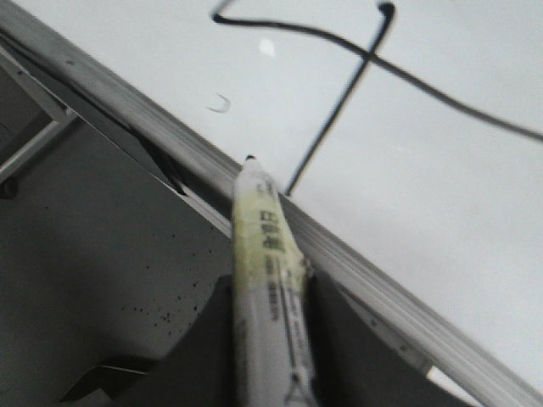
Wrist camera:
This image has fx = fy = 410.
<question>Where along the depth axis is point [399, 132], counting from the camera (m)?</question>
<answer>about 0.174 m</answer>
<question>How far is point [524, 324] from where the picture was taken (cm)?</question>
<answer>about 16.7 cm</answer>
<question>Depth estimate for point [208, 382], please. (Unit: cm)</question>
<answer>about 6.9 cm</answer>
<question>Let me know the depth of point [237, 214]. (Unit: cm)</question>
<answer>about 12.2 cm</answer>
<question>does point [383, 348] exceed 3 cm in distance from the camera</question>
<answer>yes</answer>
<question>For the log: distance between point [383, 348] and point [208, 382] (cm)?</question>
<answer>about 3.2 cm</answer>
